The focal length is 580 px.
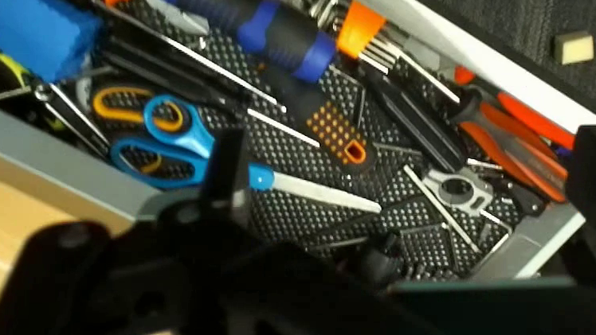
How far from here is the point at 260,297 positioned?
0.283 ft

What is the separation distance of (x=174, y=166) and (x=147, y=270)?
0.353m

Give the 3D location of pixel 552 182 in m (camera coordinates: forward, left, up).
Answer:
(0.399, -0.177, -0.010)

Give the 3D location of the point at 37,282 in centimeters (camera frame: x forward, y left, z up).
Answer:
(9.5, 4.1, -1.8)

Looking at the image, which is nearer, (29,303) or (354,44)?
(29,303)

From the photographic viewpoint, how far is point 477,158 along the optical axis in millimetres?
413

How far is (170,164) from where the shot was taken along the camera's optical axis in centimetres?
44.8

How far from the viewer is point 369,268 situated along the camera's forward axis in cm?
45.7

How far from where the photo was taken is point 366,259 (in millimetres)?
458

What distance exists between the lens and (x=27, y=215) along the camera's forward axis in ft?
1.127

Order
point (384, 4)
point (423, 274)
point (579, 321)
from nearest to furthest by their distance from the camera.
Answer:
1. point (579, 321)
2. point (384, 4)
3. point (423, 274)

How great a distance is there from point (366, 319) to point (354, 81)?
33.4 cm

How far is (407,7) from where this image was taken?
342mm

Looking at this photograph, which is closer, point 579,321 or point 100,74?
point 579,321

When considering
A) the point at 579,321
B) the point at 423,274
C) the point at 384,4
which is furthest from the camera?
the point at 423,274

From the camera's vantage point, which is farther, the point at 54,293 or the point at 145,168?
the point at 145,168

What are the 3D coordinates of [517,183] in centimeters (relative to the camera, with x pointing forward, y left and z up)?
(41.7, -15.9, -1.1)

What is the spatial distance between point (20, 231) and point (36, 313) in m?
0.287

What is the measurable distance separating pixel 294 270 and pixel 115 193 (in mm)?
311

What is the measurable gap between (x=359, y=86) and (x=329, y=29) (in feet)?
0.158

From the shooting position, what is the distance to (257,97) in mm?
416

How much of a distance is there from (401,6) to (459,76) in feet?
0.235

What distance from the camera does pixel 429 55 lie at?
0.378m
